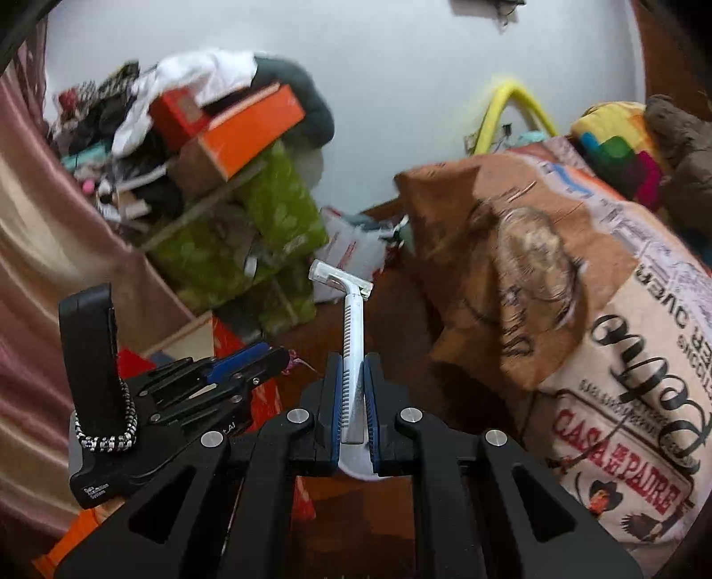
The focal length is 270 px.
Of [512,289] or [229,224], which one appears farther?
[229,224]

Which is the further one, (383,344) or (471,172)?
(383,344)

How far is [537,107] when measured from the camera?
2.842 feet

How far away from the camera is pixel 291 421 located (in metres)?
0.07

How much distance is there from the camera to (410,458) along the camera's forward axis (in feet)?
0.21

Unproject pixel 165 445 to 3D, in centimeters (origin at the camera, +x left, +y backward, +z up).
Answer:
(8.5, -9.2, -7.0)

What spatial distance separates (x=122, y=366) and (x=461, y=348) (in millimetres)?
608

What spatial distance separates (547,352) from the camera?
0.27m

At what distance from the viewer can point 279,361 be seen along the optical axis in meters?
0.19

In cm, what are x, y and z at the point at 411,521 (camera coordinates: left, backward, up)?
(-15.1, -47.4, -53.8)

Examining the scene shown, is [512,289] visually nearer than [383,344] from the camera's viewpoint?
Yes

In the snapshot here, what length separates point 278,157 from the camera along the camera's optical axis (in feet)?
1.64

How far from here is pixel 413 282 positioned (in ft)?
3.06

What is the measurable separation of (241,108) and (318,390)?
0.50 m

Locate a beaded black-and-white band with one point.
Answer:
(107, 439)

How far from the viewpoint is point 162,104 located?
310 millimetres

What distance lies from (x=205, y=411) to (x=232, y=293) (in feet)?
1.97

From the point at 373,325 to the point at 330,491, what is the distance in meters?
0.52
